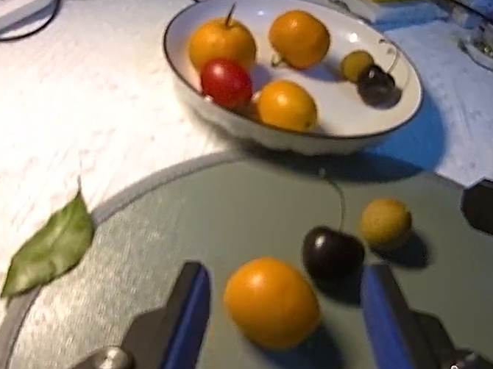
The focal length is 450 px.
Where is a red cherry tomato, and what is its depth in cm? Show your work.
Position in the image: (226, 82)
Opposite edges: (200, 83), (252, 83)
Span in the image = 252 − 200 = 52 px
Actual span ≈ 2.9 cm
Depth = focal length × actual span / span in the image = 450 × 2.9 / 52 = 25.1 cm
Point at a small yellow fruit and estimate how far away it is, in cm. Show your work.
Position in the image: (271, 301)
Opposite edges: (240, 268), (305, 338)
Span in the image = √((305 − 240)² + (338 − 268)²) = 96 px
Actual span ≈ 3.6 cm
Depth = focal length × actual span / span in the image = 450 × 3.6 / 96 = 16.9 cm
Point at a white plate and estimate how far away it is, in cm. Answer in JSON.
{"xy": [344, 109], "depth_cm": 30.1}
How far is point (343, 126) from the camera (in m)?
0.288
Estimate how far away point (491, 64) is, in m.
0.426
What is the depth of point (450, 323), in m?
0.198
